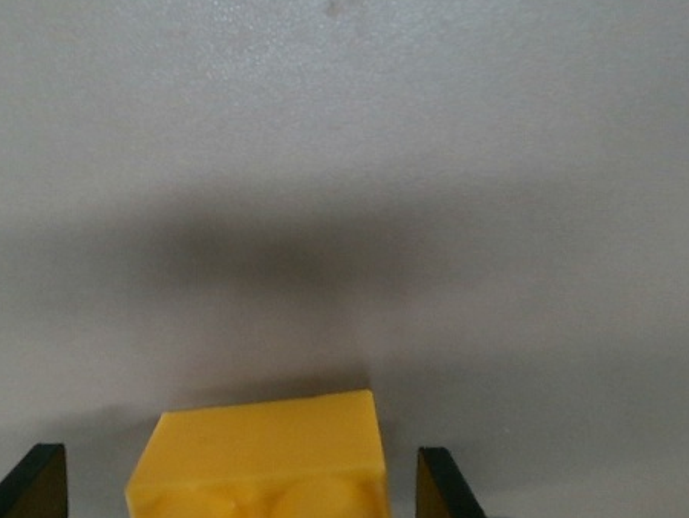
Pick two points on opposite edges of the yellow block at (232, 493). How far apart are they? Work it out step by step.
True size ≈ 6.0 cm
Endpoints: (126, 493), (386, 493)
Apparent size = 386 - 126 = 260 px
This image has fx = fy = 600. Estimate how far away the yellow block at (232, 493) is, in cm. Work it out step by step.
Distance from the camera = focal length · true size / apparent size = 600 · 6.0 / 260 = 13.8 cm
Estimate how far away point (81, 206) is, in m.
0.163
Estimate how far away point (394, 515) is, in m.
0.179
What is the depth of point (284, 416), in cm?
16.3
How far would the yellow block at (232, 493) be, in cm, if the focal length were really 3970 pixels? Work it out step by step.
Distance from the camera = focal length · true size / apparent size = 3970 · 6.0 / 260 = 91.6 cm
